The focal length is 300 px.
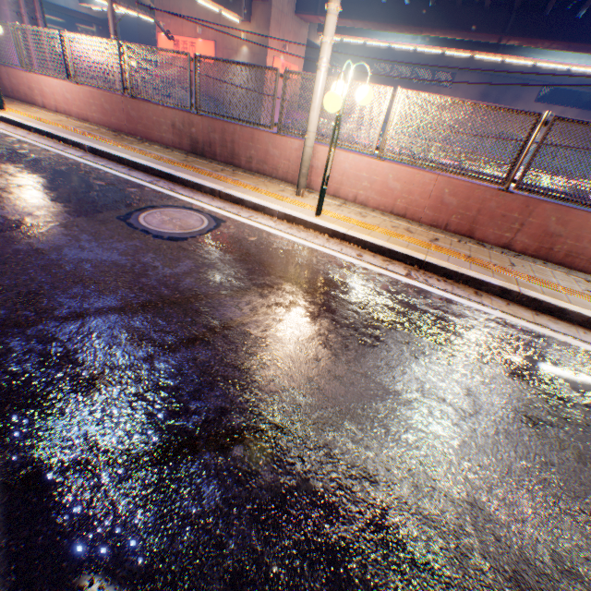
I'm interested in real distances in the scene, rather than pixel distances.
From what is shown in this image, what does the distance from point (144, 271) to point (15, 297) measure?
44.7 inches

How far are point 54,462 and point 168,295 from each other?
1.76 meters

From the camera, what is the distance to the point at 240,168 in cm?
781

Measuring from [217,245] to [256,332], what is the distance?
78.5 inches

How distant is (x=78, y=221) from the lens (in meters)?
4.23

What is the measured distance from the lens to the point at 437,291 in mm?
4352

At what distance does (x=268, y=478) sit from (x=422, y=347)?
2118 millimetres

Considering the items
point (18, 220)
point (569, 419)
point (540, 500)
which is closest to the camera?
point (540, 500)

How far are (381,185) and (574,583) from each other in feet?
20.4

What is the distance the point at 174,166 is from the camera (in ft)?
22.8

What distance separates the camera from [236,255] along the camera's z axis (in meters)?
4.20

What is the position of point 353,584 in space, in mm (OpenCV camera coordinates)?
(286, 1436, 1466)

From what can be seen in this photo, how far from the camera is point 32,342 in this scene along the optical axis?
7.70 ft

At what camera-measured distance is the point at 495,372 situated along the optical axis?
3.03 m

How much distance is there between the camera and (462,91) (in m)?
38.1

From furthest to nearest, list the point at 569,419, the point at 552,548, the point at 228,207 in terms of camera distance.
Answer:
the point at 228,207
the point at 569,419
the point at 552,548

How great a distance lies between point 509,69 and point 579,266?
147 ft

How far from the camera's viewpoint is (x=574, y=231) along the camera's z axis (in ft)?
17.2

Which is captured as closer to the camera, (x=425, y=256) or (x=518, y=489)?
(x=518, y=489)

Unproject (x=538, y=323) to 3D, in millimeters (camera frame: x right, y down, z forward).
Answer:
(3329, 385, 4043)

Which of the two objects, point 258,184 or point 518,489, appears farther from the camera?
point 258,184

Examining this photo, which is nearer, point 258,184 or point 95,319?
point 95,319

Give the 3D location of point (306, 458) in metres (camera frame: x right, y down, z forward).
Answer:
(0.07, 1.08, 1.95)
